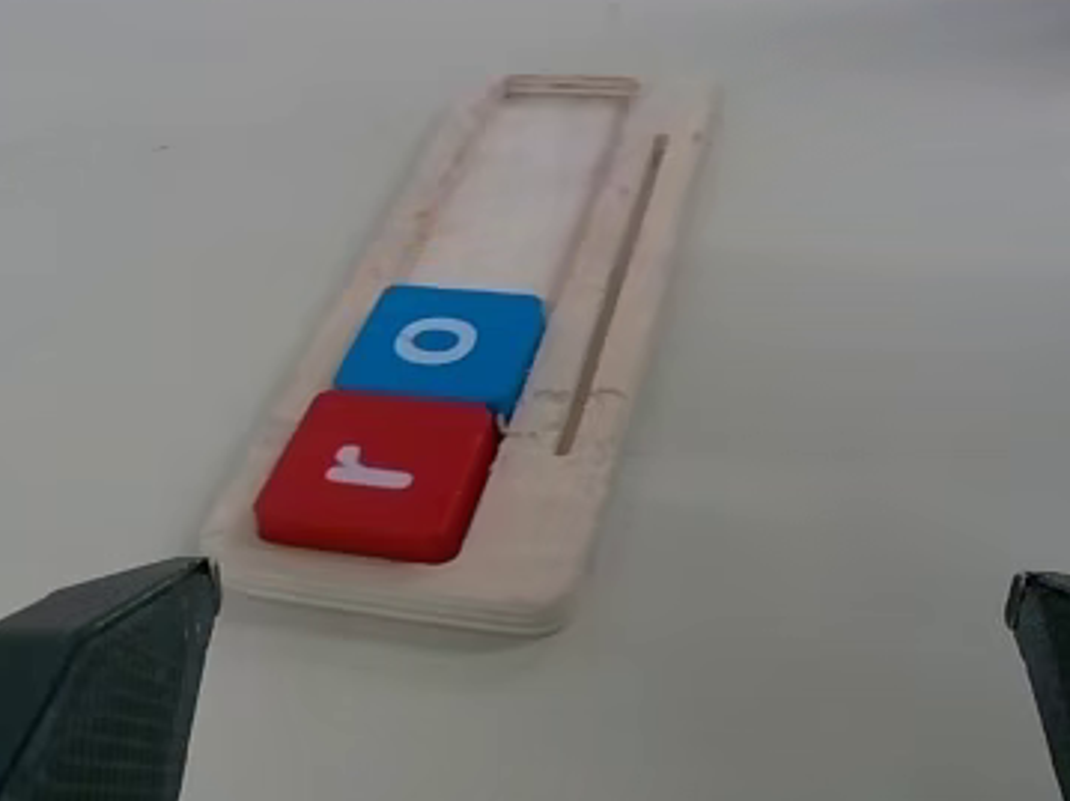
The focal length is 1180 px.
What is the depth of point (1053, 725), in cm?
9.8
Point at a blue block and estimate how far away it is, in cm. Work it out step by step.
Position in the image: (463, 346)
Edges: (362, 329), (532, 358)
Span in pixels = sqrt((532 - 362)^2 + (358 - 329)^2) = 172 px
Actual span ≈ 3.4 cm
Depth = focal length * actual span / span in pixels = 1180 * 3.4 / 172 = 23.3 cm
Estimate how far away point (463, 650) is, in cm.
18.5
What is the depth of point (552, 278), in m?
0.247
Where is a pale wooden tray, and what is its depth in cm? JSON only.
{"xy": [549, 186], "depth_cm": 27.6}
